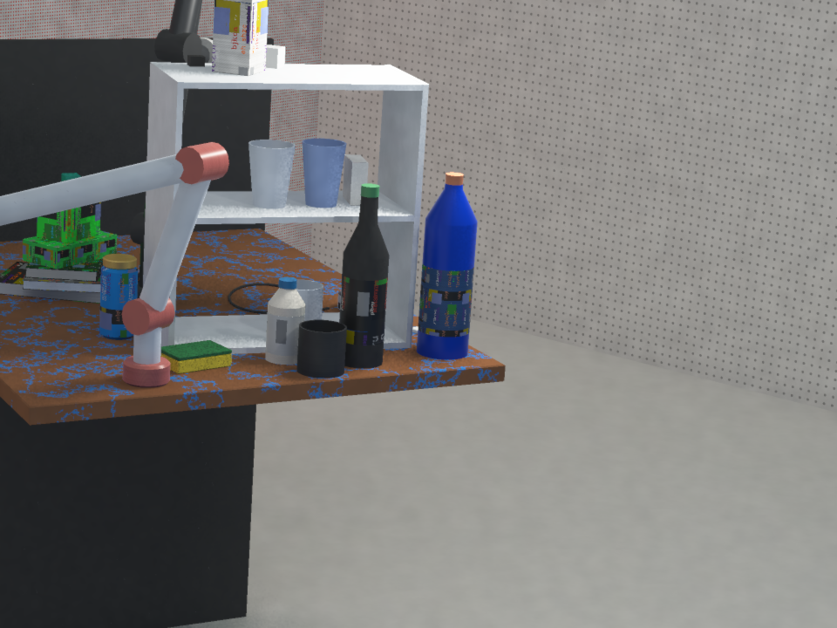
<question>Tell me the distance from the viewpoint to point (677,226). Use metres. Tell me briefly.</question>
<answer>Around 6.7 m.</answer>
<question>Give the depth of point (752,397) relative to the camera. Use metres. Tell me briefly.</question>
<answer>The depth is 6.6 m.</answer>
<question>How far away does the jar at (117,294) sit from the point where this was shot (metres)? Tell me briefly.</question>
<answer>3.6 m from the camera.</answer>
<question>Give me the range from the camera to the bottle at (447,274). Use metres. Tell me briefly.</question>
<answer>Maybe 3.6 m.</answer>
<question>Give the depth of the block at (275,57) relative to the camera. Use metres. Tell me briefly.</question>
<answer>3.6 m from the camera.</answer>
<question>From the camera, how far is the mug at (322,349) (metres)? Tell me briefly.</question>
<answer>Estimated at 3.5 m.</answer>
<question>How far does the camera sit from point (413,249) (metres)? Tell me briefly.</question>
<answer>3.6 m.</answer>
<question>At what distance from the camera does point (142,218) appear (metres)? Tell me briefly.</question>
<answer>It's roughly 3.8 m from the lens.</answer>
